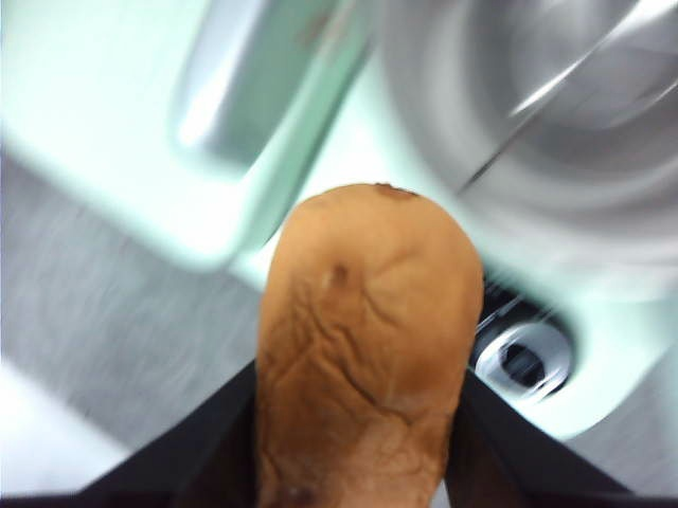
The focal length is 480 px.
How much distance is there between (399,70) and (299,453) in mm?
181

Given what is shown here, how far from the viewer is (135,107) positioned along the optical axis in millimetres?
221

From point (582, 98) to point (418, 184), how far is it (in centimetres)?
8.0

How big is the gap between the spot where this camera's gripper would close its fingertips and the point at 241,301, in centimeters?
21.5

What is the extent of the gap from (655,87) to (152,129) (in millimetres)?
225

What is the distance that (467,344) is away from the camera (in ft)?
0.283

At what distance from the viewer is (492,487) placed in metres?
0.079

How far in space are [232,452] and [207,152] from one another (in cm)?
13.2

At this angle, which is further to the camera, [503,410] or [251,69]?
[251,69]

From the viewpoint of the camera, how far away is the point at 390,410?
3.24 inches

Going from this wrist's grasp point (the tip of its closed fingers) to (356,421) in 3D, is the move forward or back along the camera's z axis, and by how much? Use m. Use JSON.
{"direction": "back", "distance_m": 0.040}

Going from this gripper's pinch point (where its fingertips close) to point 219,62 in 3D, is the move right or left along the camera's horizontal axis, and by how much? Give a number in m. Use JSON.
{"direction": "left", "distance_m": 0.046}

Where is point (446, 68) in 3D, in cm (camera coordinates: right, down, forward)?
(4.5, -8.3, 21.7)

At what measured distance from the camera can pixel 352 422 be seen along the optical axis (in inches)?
3.28

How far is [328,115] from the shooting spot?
0.225 metres

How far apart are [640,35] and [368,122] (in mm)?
123

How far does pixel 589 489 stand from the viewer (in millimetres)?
67

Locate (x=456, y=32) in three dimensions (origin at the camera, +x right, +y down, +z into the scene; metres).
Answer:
(0.049, -0.099, 0.215)

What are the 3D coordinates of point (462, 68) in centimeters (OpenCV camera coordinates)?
(5.2, -8.3, 21.7)

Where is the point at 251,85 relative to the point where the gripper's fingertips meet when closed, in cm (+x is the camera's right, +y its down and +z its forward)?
(-3.8, -9.4, 6.0)

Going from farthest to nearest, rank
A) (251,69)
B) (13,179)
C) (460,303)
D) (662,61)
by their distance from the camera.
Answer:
(13,179), (662,61), (251,69), (460,303)

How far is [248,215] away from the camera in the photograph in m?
0.219

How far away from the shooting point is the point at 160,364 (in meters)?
0.351

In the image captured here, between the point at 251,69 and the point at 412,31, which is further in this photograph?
the point at 412,31

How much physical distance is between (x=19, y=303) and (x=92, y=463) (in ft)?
0.459

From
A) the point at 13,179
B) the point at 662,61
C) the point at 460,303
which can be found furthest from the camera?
the point at 13,179
